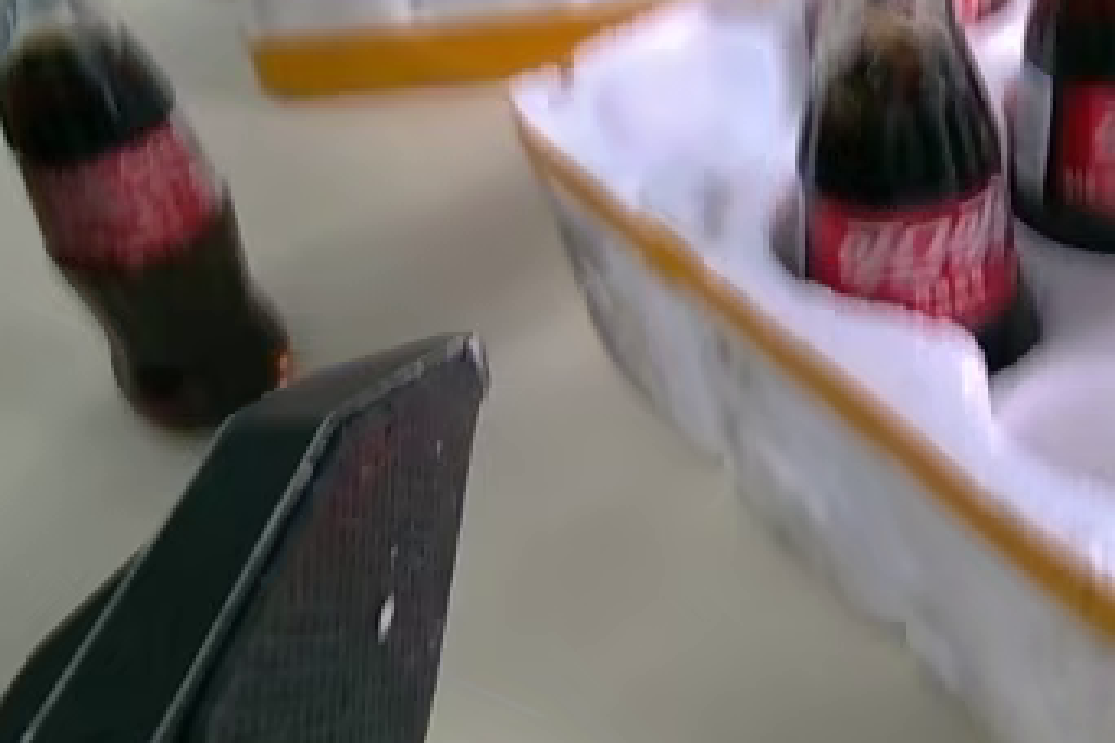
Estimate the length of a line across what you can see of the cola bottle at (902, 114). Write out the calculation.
Real size ≈ 4.2 cm
Opposite edges: (799, 136), (987, 96)
Size in the image = √((987 − 799)² + (136 − 96)²) = 192 px
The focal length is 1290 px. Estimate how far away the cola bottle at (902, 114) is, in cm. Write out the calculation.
Depth = focal length × real size ÷ size in the image = 1290 × 4.2 ÷ 192 = 28.2 cm
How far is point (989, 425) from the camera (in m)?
0.244
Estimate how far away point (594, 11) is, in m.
0.560
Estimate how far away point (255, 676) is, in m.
0.062
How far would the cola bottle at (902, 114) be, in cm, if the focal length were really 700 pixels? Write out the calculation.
Depth = focal length × real size ÷ size in the image = 700 × 4.2 ÷ 192 = 15.3 cm
